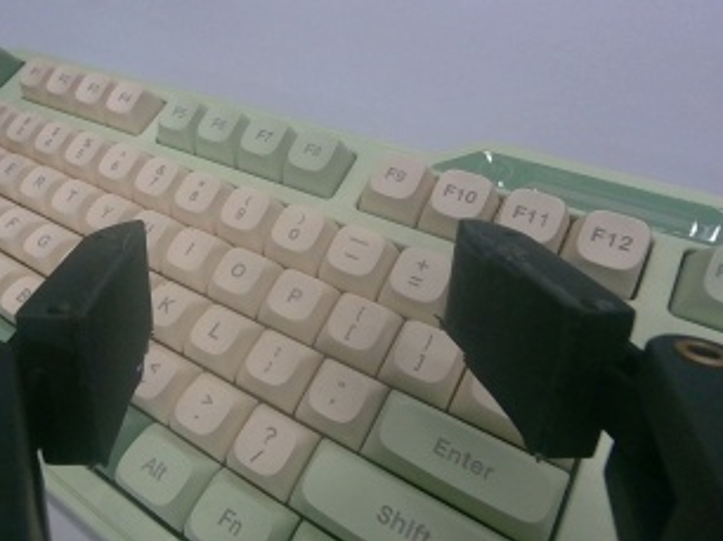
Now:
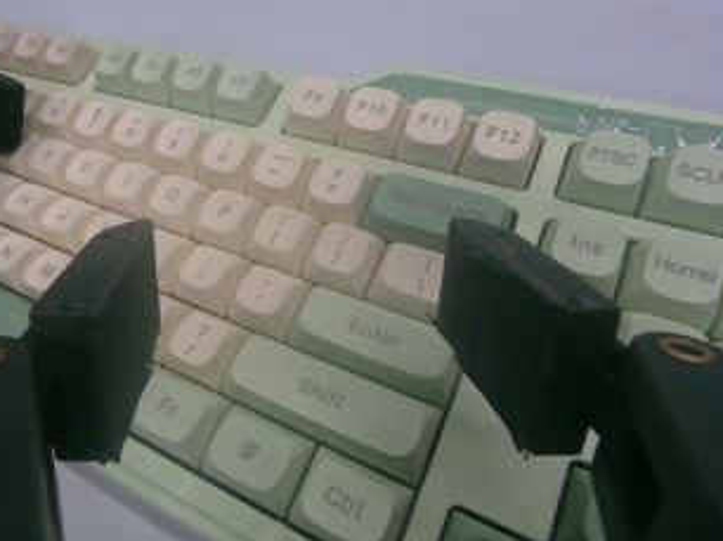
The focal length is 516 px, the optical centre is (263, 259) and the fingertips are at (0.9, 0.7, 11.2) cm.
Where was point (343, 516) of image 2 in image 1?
out of view
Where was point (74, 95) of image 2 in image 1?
[135, 147]
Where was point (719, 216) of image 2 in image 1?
out of view
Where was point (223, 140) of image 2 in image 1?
[295, 215]
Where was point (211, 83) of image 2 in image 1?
[282, 149]
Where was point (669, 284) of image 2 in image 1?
out of view
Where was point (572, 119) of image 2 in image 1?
[686, 221]
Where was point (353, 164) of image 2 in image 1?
[439, 256]
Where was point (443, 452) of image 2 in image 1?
out of view
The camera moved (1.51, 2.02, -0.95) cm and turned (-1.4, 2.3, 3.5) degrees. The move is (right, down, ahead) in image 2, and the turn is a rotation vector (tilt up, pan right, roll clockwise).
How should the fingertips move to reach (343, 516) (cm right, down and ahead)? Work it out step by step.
Same point in image 1: out of view, so can't triangulate
Depth by eye: about 10.5 cm
Right of the camera = (x - centre x) * depth / focal length = (343 - 263) * 10.5 / 516 = 1.6 cm
Down from the camera = (y - centre y) * depth / focal length = (516 - 259) * 10.5 / 516 = 5.2 cm
From the fingertips = (right, down, depth) - fingertips = (1.6, 5.2, 10.5) - (0.9, 0.7, 11.2) = (0.7, 4.5, -0.7) cm
Between the fingers? no
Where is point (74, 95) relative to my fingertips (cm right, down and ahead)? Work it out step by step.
Same point in image 1: (135, 147)
Lens distortion: small
Corrected for the turn = (135, 147) rotated by (1.4, -2.3, -3.5) degrees = (105, 141)
Disparity in y = 141 - 95 = 46 px
Pixels from centre = 141 - 259 = -118 px
Depth = (focal length * move down - pixels from centre * move ahead) / disparity = (516 * 2.02 - (-118) * (-0.95)) / 46 = (1042.32 - 112.1) / 46 = 930.22 / 46 = 20.2 cm
Right of the camera = (x - centre x) * depth / focal length = (74 - 263) * 20.2 / 516 = -7.4 cm
Down from the camera = (y - centre y) * depth / focal length = (95 - 259) * 20.2 / 516 = -6.4 cm
From the fingertips = (right, down, depth) - fingertips = (-7.4, -6.4, 20.2) - (0.9, 0.7, 11.2) = (-8.3, -7.1, 9.0) cm
Between the fingers? no
